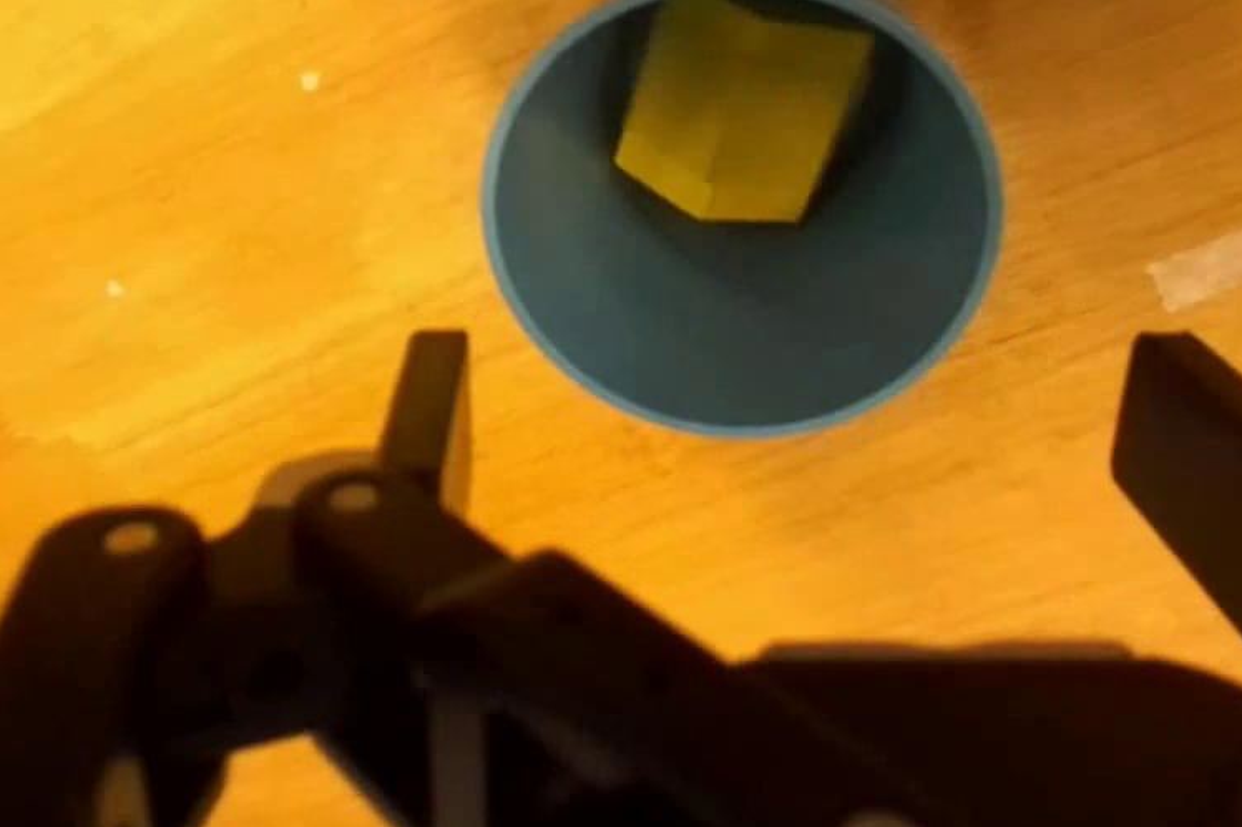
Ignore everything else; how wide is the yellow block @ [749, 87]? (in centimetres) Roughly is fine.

Best guess: 4 centimetres.

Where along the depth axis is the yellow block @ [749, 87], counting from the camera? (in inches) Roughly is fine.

Roughly 9 inches.

